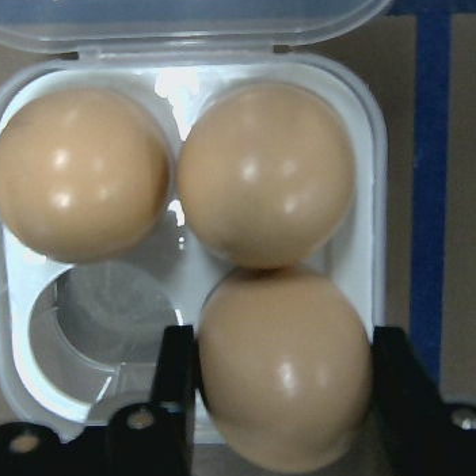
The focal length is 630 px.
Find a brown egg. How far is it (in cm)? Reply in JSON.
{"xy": [286, 360], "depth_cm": 13.7}
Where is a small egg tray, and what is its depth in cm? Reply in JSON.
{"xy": [77, 328], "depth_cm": 18.7}
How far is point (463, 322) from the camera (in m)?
0.192
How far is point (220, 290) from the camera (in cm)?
15.7
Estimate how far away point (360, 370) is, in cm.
14.1
